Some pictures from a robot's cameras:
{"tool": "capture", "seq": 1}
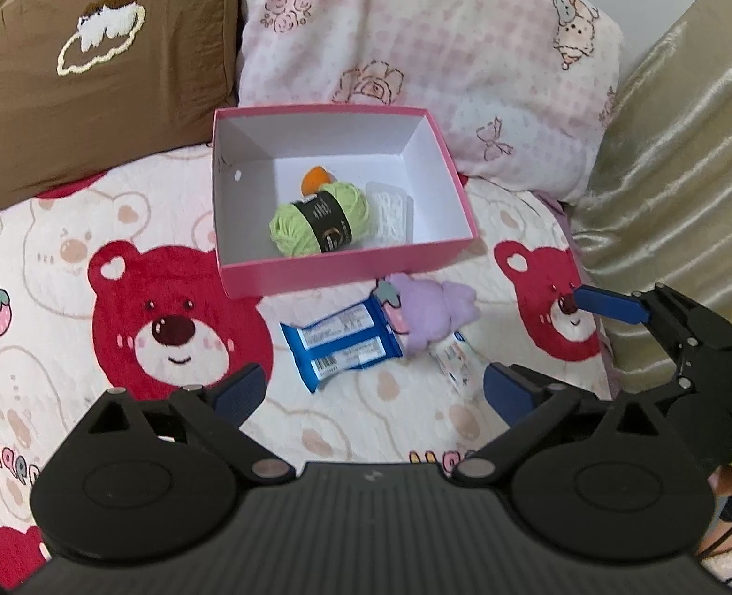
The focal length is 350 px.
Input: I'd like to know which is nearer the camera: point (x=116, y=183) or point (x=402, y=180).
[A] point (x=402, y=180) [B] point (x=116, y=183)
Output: B
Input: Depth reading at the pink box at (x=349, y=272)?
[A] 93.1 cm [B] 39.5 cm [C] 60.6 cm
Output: B
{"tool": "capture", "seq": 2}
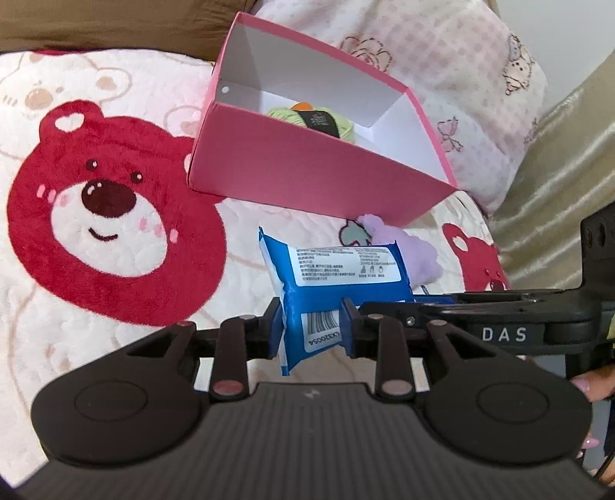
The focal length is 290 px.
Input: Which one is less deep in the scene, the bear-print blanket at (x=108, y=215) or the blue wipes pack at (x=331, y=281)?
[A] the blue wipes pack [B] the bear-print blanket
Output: A
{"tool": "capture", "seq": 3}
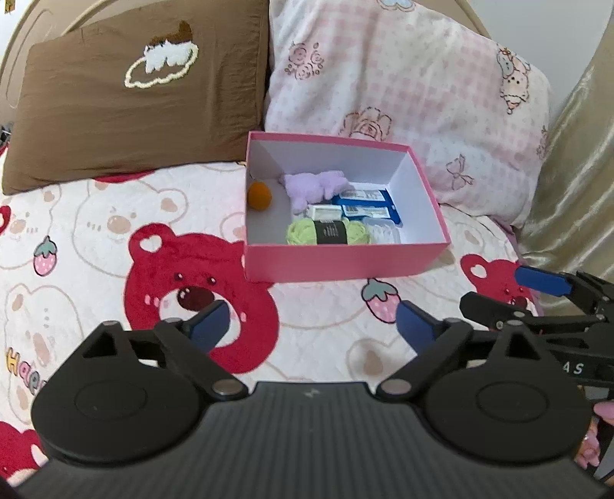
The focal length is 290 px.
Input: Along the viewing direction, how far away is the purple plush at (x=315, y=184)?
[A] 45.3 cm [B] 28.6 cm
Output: A
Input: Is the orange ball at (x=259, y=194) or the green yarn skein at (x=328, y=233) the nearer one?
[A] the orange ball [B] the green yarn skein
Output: B
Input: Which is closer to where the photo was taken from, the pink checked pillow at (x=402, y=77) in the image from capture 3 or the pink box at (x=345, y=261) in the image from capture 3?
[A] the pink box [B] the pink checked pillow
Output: A
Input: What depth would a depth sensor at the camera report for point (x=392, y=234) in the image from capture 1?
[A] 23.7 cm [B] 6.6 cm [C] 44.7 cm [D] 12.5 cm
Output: C
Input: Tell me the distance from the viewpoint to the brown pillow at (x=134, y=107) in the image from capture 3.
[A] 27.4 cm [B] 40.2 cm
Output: B
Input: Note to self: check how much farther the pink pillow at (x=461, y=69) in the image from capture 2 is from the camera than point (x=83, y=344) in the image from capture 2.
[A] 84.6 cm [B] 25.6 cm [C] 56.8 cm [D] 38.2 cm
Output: B
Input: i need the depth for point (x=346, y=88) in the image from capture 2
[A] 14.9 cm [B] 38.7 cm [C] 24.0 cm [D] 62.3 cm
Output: B
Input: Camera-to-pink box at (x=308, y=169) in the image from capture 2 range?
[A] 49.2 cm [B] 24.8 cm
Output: B
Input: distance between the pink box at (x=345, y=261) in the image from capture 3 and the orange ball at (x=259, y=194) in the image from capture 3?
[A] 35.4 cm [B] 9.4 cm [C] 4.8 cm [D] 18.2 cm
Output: D
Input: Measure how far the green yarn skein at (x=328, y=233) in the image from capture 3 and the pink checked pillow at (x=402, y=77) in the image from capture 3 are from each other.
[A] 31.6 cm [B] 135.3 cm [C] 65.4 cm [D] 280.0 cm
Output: A
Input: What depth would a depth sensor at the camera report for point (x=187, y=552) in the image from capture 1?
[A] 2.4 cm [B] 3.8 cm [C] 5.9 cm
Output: B
